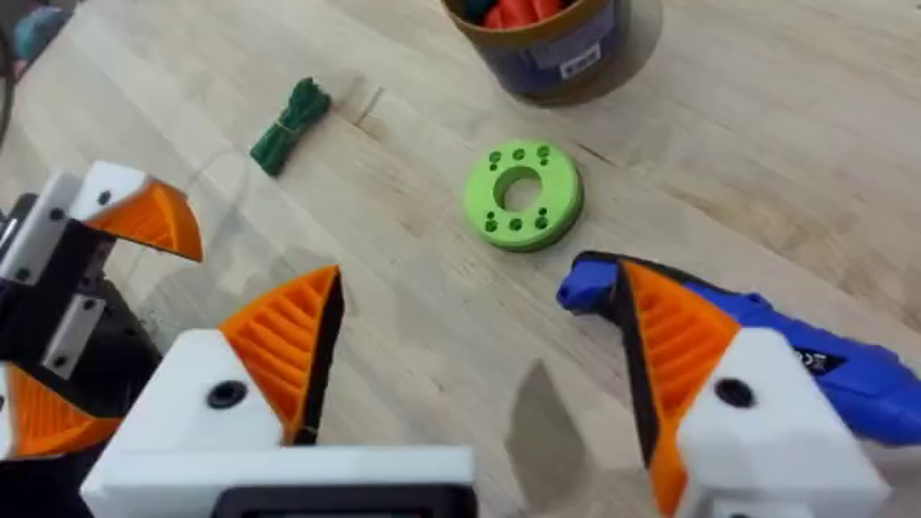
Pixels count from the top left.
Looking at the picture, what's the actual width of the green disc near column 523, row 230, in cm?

Close to 8.9 centimeters.

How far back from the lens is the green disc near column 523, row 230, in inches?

15.0 inches, roughly.

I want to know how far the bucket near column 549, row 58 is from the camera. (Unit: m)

It's about 0.368 meters away.

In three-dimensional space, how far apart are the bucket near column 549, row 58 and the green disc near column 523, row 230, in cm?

12.2 centimeters or so.

